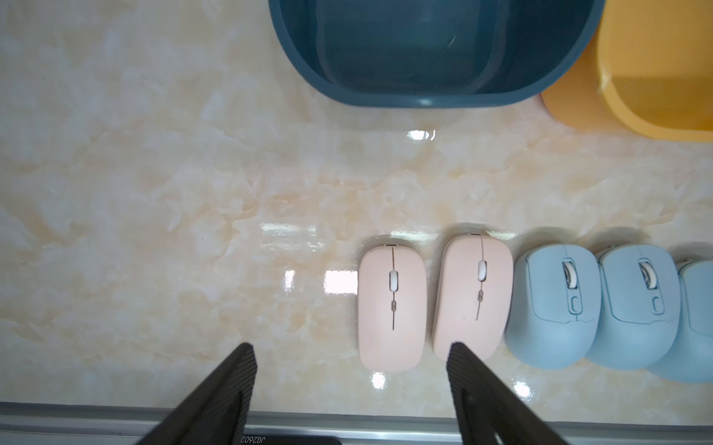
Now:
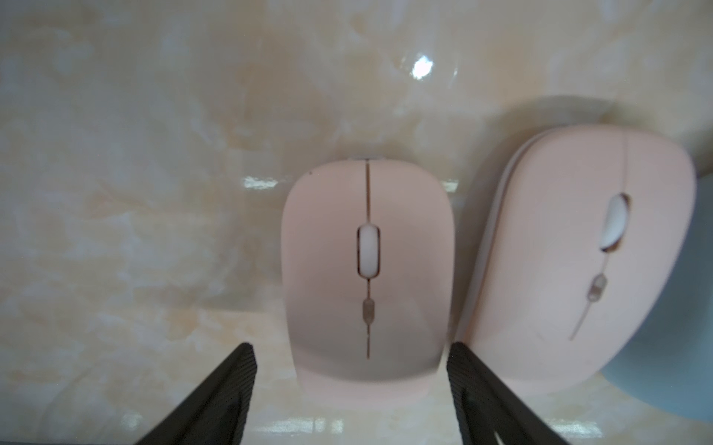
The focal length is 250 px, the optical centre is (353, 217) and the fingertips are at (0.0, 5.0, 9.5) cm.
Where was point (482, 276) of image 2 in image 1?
[439, 293]
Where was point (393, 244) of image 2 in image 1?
[404, 279]
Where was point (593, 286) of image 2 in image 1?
[479, 295]
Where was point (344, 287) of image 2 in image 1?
[383, 296]
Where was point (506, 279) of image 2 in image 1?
[447, 293]
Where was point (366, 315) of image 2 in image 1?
[392, 307]
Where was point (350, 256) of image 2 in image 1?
[386, 283]
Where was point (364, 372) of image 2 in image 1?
[391, 338]
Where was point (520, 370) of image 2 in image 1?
[460, 337]
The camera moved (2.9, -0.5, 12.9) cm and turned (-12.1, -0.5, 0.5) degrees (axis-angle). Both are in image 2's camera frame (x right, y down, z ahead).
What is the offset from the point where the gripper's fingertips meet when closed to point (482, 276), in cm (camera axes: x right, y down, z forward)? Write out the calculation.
Match in image 1: (439, 293)
Lens distortion: small
Without the rotation = (439, 293) rotated by (12.1, 0.5, -0.5) degrees = (438, 237)
Shift in x = 438 − 482 = -44 px
Pixels from centre = 438 − 353 = 85 px
Depth = (focal length × move right − pixels from centre × move ahead) ÷ shift = (250 × 2.9 − 85 × 12.9) ÷ (-44) = (725 − 1096.5) ÷ (-44) = -371.5 ÷ (-44) = 8.4 cm
Right of the camera = (x − centre x) × depth ÷ focal length = (482 − 353) × 8.4 ÷ 250 = 4.3 cm
Down from the camera = (y − centre y) × depth ÷ focal length = (276 − 217) × 8.4 ÷ 250 = 2.0 cm
From the fingertips = (right, down, depth) − fingertips = (4.3, 2.0, 8.4) − (0.0, 5.0, 9.5) = (4.3, -3.0, -1.1) cm
Between the fingers? no
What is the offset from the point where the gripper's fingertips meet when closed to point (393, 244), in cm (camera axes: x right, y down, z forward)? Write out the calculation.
Match in image 1: (404, 279)
Lens distortion: small, but non-square pixels can throw off triangulation
Estimated depth ≈ 7.7 cm
Right of the camera = (x − centre x) × depth ÷ focal length = (393 − 353) × 7.7 ÷ 250 = 1.2 cm
Down from the camera = (y − centre y) × depth ÷ focal length = (244 − 217) × 7.7 ÷ 250 = 0.8 cm
From the fingertips = (right, down, depth) − fingertips = (1.2, 0.8, 7.7) − (0.0, 5.0, 9.5) = (1.2, -4.2, -1.8) cm
Between the fingers? no
